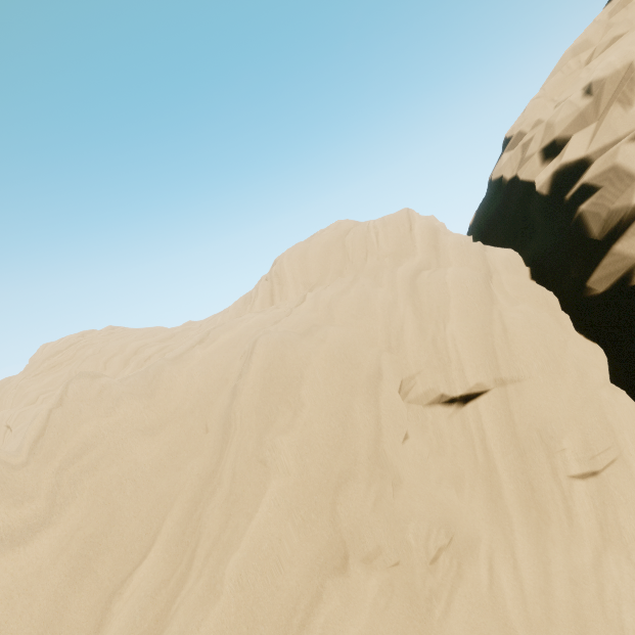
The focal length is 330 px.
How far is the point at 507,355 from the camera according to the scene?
9.23 meters

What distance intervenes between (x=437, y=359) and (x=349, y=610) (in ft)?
20.7

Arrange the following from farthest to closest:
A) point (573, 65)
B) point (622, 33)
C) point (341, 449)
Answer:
point (573, 65) > point (622, 33) > point (341, 449)

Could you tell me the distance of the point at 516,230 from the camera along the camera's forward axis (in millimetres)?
14762

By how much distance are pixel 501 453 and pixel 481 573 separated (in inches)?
116

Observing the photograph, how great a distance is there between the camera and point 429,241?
41.8 ft

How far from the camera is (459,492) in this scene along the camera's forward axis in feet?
27.5

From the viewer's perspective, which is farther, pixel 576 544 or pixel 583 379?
pixel 583 379

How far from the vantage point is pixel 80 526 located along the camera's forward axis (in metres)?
6.31

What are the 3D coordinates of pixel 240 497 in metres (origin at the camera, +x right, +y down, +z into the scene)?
(-1.53, 3.60, 6.53)

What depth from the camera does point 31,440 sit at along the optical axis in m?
6.99

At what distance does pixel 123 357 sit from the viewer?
47.6 feet

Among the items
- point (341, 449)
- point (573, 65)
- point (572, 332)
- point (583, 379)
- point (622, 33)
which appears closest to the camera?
point (341, 449)

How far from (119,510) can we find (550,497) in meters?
10.0

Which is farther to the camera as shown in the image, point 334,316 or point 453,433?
point 334,316

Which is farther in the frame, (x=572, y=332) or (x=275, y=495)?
(x=572, y=332)

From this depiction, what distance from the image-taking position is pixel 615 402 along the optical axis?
340 inches

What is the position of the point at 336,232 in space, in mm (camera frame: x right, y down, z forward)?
(918, -3945, 15246)

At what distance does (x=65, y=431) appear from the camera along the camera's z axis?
23.4ft

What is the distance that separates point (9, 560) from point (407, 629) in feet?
23.0

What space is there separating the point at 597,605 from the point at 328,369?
7405 millimetres

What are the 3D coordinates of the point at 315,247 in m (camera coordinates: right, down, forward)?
(-0.08, -3.06, 14.44)

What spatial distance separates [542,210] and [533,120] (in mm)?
5799
